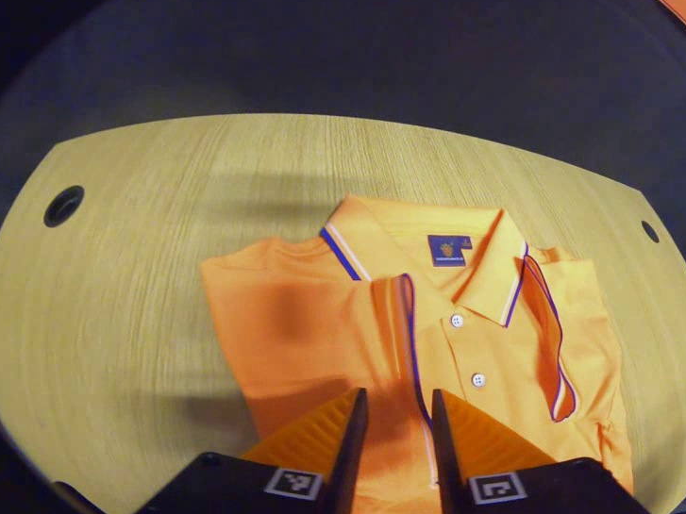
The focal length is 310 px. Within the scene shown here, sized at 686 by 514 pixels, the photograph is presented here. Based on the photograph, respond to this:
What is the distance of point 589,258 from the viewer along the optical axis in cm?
24.5

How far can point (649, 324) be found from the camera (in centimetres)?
20.7

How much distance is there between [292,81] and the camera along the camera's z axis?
25.7 cm

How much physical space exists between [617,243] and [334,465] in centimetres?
42.0

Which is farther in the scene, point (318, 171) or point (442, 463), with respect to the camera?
point (318, 171)

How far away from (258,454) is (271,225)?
0.549 ft

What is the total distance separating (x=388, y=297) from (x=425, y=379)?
0.06 m

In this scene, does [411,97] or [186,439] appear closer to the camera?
[186,439]

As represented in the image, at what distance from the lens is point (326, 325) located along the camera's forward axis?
17.2 centimetres

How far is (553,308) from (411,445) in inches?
5.91

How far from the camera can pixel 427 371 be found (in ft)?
0.53

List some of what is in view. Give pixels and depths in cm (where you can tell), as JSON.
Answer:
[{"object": "orange polo shirt", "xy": [497, 341], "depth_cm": 17.8}, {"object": "tabletop", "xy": [63, 206]}, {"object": "wooden table", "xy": [129, 304]}]

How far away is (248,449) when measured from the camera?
13.1 cm

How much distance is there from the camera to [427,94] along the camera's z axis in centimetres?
27.1

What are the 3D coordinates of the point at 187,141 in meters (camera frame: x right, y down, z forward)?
(-0.163, -0.131, 0.256)

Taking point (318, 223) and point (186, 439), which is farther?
point (318, 223)

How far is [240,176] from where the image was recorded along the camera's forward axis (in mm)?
237

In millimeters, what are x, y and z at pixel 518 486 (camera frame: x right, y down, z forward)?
(43, 71, 48)
